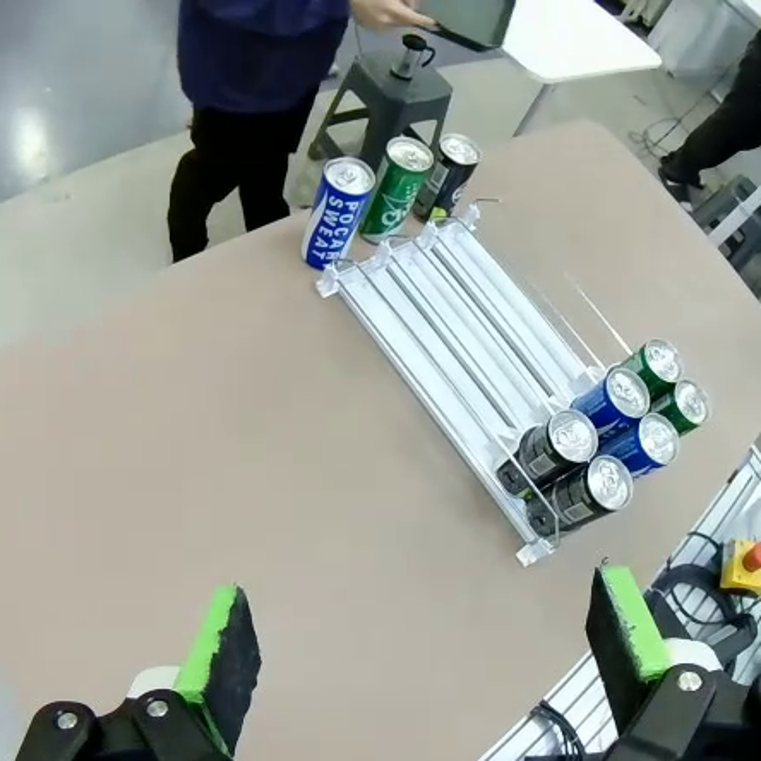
The blue can near x=347, y=184: how wide? I need it in inches. -> 1.9 in
What depth would a depth sensor at the camera report for the blue can near x=347, y=184? I need it in inches. -> 23.1 in
Estimate how far from the lens the red emergency-stop button near x=758, y=556 is. I need it in inches. -> 30.8 in
The can rack near x=480, y=355 is how far from the camera? I need it in inches. -> 27.5 in
